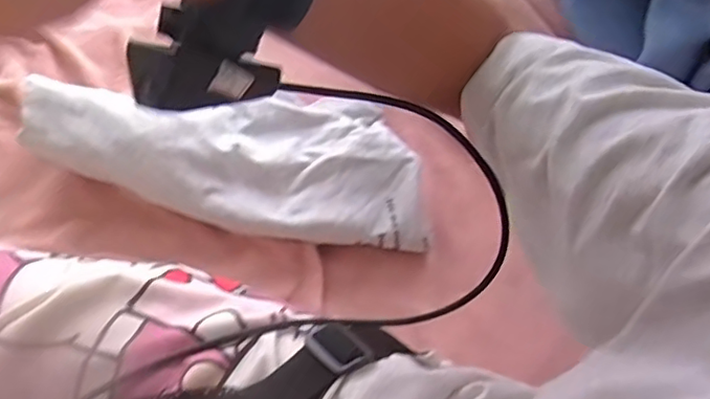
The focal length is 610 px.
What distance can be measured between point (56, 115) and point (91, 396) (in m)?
0.24

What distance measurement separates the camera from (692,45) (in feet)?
1.93

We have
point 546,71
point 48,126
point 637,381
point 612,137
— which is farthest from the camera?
point 48,126

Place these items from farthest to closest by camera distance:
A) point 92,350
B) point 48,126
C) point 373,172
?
point 373,172 → point 48,126 → point 92,350

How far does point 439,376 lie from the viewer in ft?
1.23

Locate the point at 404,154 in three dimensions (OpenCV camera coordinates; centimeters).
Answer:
(4.7, -4.3, 58.3)

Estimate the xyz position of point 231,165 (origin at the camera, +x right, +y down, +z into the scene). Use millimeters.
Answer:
(-109, -30, 542)

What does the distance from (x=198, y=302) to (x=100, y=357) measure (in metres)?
0.07

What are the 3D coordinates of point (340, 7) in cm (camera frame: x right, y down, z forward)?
(-0.7, -9.8, 31.1)

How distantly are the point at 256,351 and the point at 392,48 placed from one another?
19.8 centimetres

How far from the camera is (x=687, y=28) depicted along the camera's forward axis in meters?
0.59

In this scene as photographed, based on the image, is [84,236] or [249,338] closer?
[249,338]

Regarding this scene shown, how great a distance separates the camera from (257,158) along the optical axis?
1.829 ft

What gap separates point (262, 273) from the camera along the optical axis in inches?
21.42

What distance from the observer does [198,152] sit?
1.732 feet

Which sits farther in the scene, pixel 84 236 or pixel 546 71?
pixel 84 236

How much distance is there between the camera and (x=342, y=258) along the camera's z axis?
55.9 cm

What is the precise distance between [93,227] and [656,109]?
0.43 m

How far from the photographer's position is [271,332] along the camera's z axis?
393 mm

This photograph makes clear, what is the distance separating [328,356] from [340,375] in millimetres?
15

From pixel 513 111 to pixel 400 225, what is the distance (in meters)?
0.26

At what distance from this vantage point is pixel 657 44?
0.62 meters

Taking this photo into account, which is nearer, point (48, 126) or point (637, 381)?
point (637, 381)
